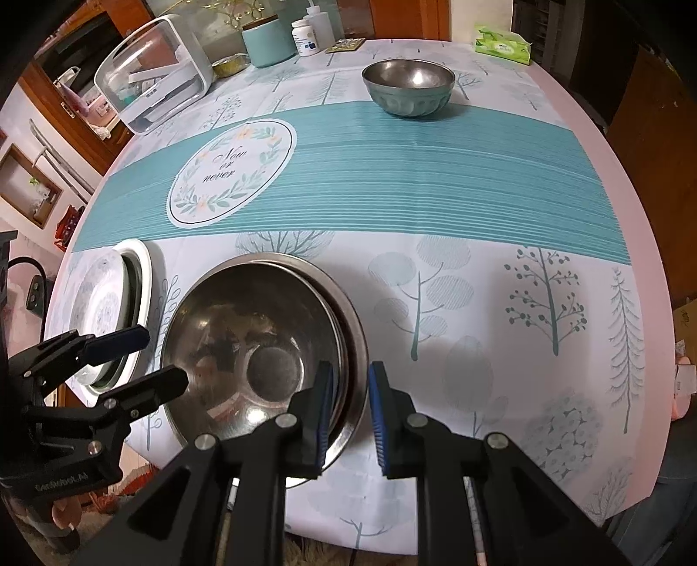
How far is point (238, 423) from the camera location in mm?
149

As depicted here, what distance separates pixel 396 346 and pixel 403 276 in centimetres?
5.4

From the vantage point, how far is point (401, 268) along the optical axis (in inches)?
8.00

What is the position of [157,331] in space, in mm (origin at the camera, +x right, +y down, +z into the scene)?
(-202, 34, 226)

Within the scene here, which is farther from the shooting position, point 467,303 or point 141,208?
point 141,208

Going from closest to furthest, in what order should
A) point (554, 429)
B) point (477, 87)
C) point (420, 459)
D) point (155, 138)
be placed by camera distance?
point (420, 459) < point (554, 429) < point (477, 87) < point (155, 138)

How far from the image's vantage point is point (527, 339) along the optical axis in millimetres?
167

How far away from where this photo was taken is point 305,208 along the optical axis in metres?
0.240

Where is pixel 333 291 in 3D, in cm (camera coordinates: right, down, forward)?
(-0.8, -0.4, 14.1)

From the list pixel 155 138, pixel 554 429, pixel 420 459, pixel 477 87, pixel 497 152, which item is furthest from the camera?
pixel 155 138

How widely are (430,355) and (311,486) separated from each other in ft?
0.429

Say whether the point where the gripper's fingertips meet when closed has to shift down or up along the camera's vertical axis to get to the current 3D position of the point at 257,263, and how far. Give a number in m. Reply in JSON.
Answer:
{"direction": "up", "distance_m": 0.058}

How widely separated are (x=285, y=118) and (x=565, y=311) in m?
0.408

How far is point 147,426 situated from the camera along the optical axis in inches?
7.61

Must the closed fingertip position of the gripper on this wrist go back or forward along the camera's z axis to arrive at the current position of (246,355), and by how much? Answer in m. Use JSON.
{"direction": "forward", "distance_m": 0.037}

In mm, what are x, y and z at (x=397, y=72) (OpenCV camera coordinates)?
(61, -288, 243)

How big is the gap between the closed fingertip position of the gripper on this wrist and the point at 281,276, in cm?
6.5

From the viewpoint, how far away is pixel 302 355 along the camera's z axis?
0.530 feet

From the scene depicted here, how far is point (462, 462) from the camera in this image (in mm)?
61

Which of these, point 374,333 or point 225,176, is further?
point 225,176

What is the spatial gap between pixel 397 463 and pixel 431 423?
18 millimetres

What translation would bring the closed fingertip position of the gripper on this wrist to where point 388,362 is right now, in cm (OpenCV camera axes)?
(2.6, 0.7, 5.3)

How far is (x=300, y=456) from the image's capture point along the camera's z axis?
0.065 metres

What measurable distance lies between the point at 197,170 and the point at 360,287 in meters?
0.306

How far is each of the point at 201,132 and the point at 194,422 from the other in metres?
0.467

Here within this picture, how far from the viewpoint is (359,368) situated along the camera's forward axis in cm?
12.4

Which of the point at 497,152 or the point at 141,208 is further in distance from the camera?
the point at 141,208
